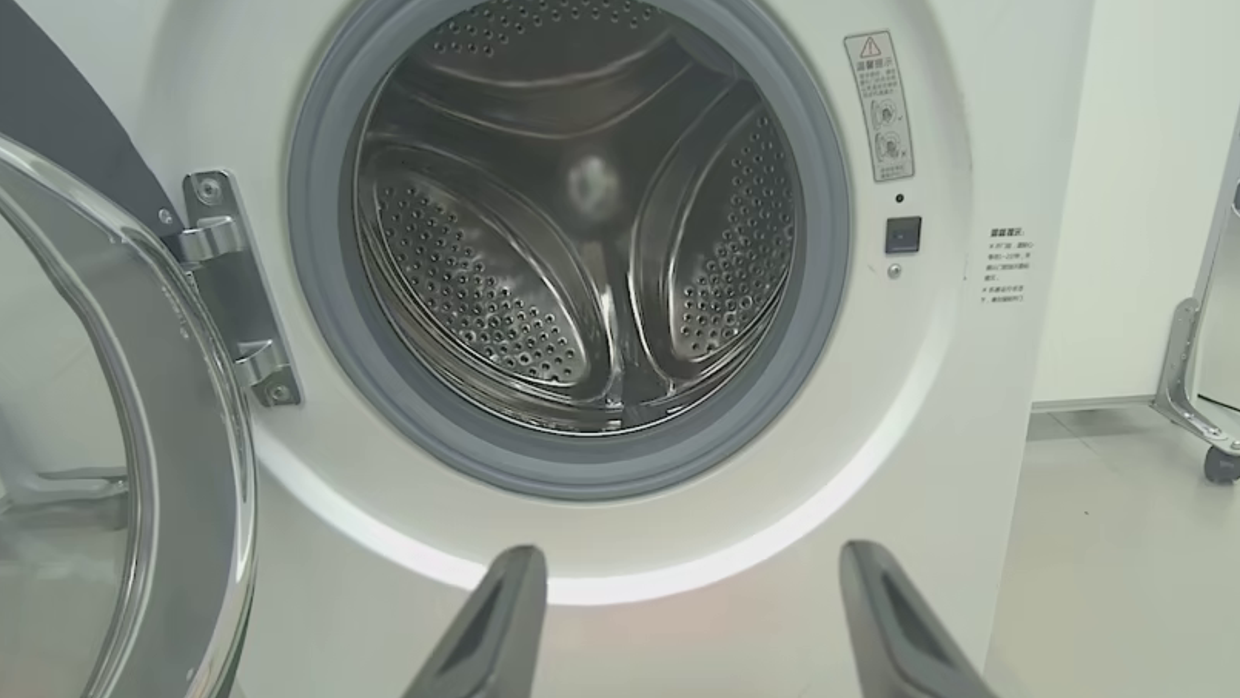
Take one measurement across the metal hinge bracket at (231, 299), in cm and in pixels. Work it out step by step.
Physical size ~ 13.4 cm
Opposite edges: (192, 174), (265, 404)
Size in the image = sqrt((265 - 192)**2 + (404 - 174)**2) = 241 px
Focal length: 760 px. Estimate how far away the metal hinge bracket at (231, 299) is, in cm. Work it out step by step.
Depth = focal length * physical size / size in the image = 760 * 13.4 / 241 = 42.3 cm
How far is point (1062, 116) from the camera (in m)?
0.40
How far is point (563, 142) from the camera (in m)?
0.68
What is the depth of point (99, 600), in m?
0.32
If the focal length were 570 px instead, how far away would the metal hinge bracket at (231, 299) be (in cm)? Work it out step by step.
Depth = focal length * physical size / size in the image = 570 * 13.4 / 241 = 31.7 cm
